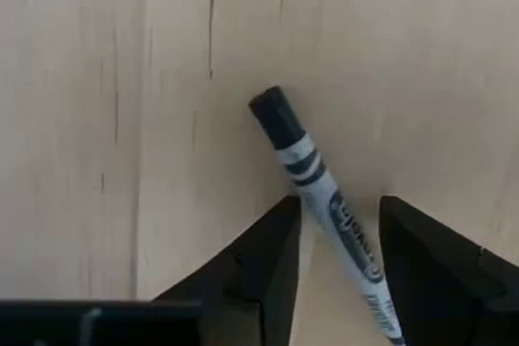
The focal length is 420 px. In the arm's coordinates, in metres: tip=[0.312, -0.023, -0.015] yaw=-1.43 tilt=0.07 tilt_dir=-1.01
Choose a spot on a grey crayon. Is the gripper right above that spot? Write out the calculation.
Grey crayon: at (325, 204)
Where the gripper would land: (346, 210)
Offset right in the picture ≈ -0.006 m
Offset up in the picture ≈ 0.007 m
Picture right, in the arm's axes = (cos(yaw), sin(yaw)) = (cos(-1.43), sin(-1.43)) = (0.140, -0.990)
Picture up, in the arm's axes = (-sin(yaw), cos(yaw)) = (0.990, 0.140)
Move = offset right * picture right + offset up * picture up = -0.006 * (0.140, -0.990) + 0.007 * (0.990, 0.140) = (0.006, 0.007) m
Goal = tip + move = (0.312, -0.023) + (0.006, 0.007) = (0.318, -0.016) m
Distance to move = sqrt(0.006^2 + 0.007^2) = 0.009 m
Lined up (within 0.02 m)? 0.009 < 0.02, so yes
